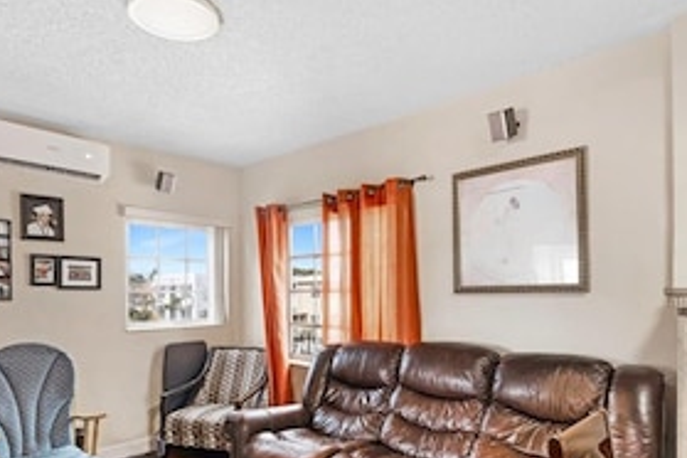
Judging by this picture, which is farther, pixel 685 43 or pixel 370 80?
pixel 370 80

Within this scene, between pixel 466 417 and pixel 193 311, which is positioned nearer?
pixel 466 417

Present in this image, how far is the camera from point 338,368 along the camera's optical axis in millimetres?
3376

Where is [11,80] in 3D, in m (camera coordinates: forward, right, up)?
(2.93, -1.83, 0.79)

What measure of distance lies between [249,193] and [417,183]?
70.9 inches

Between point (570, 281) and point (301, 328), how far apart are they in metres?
2.11

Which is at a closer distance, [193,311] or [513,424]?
[513,424]

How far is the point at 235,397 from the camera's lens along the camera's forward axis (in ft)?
13.2

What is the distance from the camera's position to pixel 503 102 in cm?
325

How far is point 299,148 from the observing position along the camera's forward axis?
4412 mm

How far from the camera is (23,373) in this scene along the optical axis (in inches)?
117

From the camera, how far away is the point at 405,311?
11.4 feet

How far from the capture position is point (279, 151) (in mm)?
4462

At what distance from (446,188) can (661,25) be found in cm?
135

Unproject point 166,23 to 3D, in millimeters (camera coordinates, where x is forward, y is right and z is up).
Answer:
(2304, -757, 839)

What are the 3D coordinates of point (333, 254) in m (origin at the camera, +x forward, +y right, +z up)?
(3.96, -0.09, -0.23)

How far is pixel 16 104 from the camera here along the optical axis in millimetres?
3287

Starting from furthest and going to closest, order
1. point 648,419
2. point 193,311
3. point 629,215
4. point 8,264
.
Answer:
point 193,311, point 8,264, point 629,215, point 648,419

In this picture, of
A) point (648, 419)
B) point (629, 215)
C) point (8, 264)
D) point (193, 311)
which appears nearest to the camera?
point (648, 419)

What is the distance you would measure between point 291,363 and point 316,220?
45.9 inches

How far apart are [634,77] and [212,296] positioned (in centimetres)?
351

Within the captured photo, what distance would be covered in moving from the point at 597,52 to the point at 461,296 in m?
1.50

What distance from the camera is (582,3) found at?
7.91 ft
